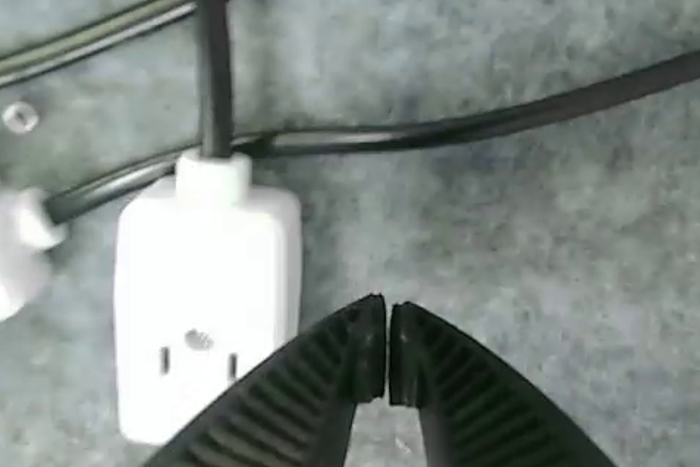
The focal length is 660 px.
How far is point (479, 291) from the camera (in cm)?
14.3
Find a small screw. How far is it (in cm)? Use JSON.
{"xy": [19, 118], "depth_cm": 13.1}
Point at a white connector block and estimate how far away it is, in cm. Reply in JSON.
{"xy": [209, 248], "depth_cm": 11.9}
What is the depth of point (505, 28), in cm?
12.5
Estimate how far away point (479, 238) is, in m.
0.139
